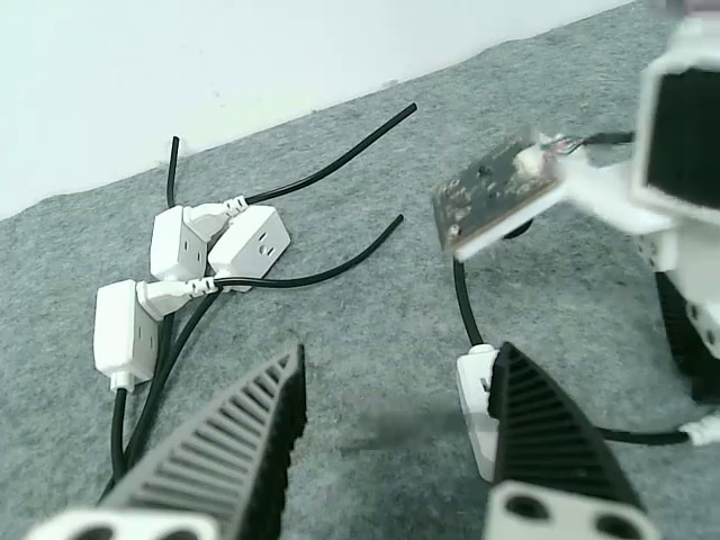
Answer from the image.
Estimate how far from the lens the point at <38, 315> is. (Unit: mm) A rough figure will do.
Maybe 315 mm.
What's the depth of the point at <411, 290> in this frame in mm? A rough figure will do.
It's roughly 276 mm from the lens.
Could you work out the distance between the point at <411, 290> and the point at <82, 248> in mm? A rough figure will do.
Looks like 241 mm.
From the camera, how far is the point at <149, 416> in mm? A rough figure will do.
The depth is 243 mm.
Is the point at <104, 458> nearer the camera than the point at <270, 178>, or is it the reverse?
Going with the point at <104, 458>.
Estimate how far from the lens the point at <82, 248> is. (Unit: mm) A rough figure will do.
Maybe 361 mm.
